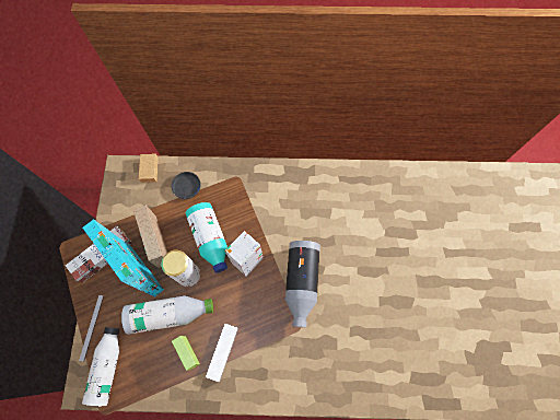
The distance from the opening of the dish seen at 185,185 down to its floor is 1 centimetre.
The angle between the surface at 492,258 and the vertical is 90°.
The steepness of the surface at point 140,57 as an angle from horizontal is 90°.
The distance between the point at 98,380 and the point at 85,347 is 9 centimetres.
